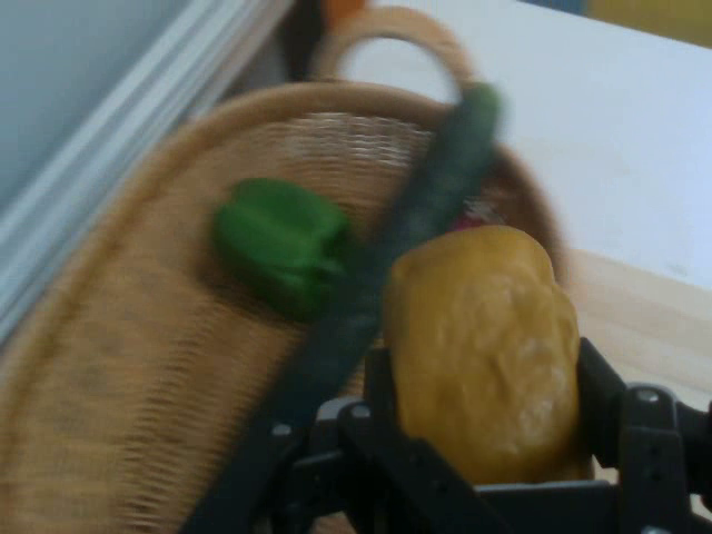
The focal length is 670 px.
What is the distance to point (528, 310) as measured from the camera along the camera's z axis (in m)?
0.16

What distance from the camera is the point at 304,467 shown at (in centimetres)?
12.4

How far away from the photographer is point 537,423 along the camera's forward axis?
14.4 cm

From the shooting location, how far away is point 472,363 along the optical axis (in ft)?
0.49

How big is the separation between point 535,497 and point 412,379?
0.157 ft

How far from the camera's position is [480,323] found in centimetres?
15.3

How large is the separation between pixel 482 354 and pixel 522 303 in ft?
0.06

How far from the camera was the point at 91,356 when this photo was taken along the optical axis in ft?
1.24

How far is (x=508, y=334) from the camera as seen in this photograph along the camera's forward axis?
153 millimetres

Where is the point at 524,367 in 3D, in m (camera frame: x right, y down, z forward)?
(0.037, 0.022, 0.149)

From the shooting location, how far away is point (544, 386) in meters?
0.15

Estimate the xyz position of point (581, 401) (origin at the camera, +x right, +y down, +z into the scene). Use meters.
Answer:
(0.051, 0.030, 0.153)

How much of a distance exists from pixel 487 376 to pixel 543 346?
0.048 feet

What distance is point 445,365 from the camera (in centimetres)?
15.1

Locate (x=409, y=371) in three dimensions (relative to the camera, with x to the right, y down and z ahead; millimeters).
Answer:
(12, 24, 154)
